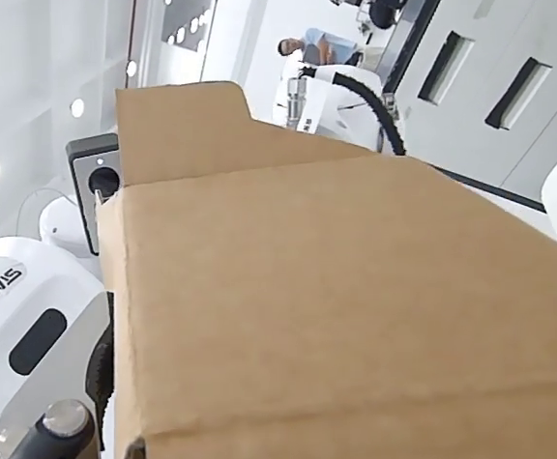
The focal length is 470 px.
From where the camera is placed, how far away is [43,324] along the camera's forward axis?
13.18 inches

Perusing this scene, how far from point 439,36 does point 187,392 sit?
36.50 inches

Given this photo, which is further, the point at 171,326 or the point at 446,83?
the point at 446,83

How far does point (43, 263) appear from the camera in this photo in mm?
374

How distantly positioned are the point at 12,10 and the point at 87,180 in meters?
4.831

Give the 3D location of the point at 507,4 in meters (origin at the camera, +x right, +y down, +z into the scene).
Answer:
(0.339, -0.338, 0.834)

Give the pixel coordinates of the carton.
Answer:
(432, 440)

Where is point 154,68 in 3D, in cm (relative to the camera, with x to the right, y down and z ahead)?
(-170.9, -220.5, 648.8)

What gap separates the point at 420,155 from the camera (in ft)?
3.349

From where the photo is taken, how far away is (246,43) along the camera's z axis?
20.179ft

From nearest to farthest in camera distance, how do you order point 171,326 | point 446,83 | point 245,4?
point 171,326, point 446,83, point 245,4

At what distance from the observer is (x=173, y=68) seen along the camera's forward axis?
21.508ft

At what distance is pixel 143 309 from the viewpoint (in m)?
0.084

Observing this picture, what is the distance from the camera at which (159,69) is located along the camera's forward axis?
21.448 ft

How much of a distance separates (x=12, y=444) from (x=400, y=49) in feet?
3.146

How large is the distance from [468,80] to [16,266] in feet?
2.689

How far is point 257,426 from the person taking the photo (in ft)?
0.222
